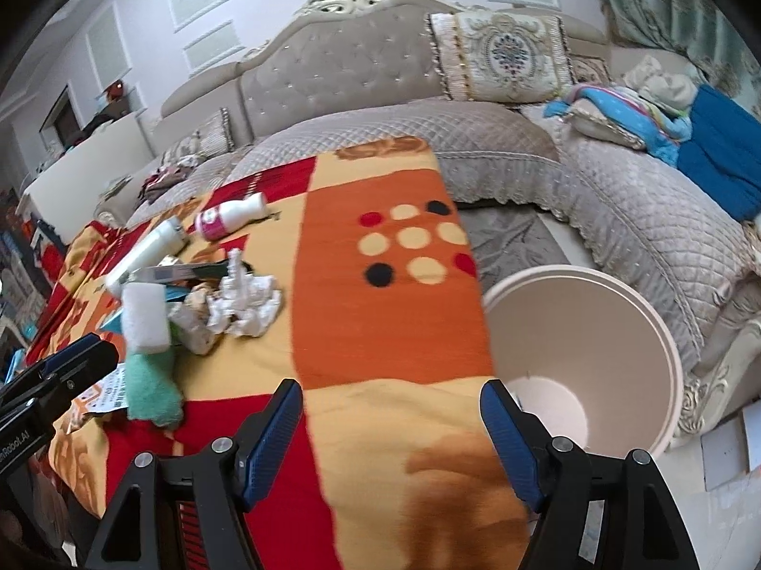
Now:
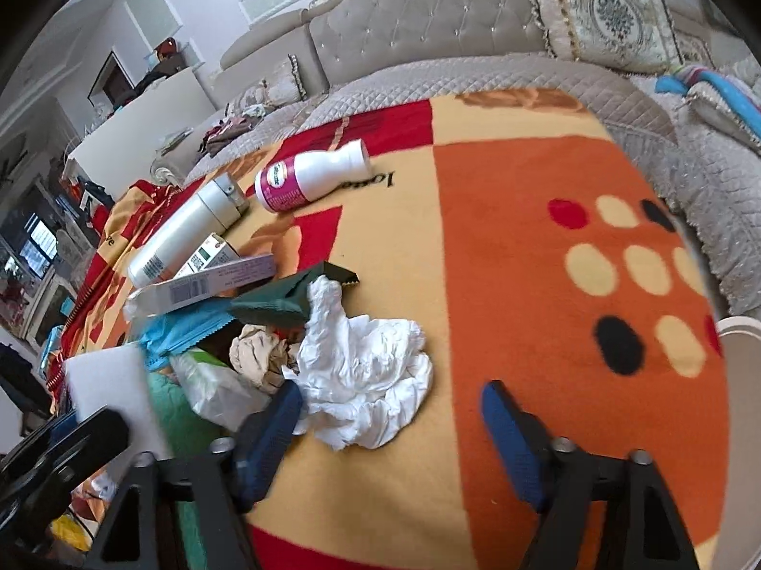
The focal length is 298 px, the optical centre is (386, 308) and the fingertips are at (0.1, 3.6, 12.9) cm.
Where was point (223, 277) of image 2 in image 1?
[180, 271]
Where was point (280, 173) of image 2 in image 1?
[211, 215]
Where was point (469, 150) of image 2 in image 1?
[328, 191]
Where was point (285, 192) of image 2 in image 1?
[215, 227]
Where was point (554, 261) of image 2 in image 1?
[353, 243]
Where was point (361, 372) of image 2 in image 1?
[245, 294]
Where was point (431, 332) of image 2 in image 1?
[284, 284]
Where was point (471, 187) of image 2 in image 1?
[322, 213]
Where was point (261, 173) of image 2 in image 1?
[200, 215]
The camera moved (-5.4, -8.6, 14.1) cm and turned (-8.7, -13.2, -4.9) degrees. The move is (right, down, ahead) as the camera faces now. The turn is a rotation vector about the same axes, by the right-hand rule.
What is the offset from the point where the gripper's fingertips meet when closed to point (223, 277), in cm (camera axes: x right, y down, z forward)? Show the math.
Match in image 1: (180, 271)
Lens distortion: too large to triangulate
Depth by eye: about 17.7 cm
Right of the camera: about -10.9 cm
Down from the camera: about -2.1 cm
From the fingertips = (right, down, depth) - fingertips = (-10.9, -2.1, 17.7) - (0.1, 3.6, 12.9) = (-11.0, -5.7, 4.8) cm
Is that point where the fingertips would close? no
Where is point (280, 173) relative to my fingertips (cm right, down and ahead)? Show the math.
Match in image 1: (211, 215)
Lens distortion: too large to triangulate
Depth by eye: about 23.9 cm
Right of the camera: about -9.8 cm
Down from the camera: about -12.4 cm
From the fingertips = (right, down, depth) - fingertips = (-9.8, -12.4, 23.9) - (0.1, 3.6, 12.9) = (-9.9, -16.0, 11.0) cm
Is that point where the fingertips would close? no
